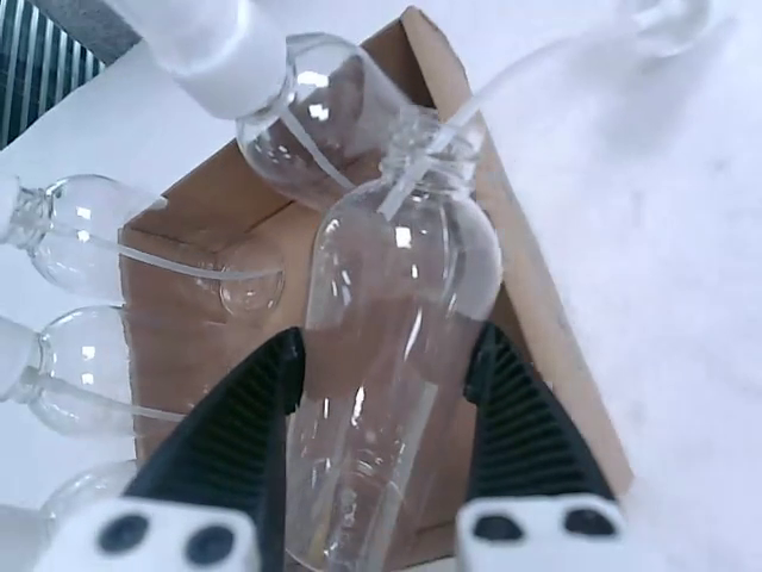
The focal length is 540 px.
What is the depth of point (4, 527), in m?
0.125
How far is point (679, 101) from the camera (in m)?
0.178
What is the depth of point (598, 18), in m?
0.198
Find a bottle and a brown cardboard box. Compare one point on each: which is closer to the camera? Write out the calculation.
Bottle: at (403, 286), depth: about 12.2 cm
Brown cardboard box: at (233, 207), depth: about 24.0 cm
Compare the depths: 12.2 < 24.0
Closer: bottle
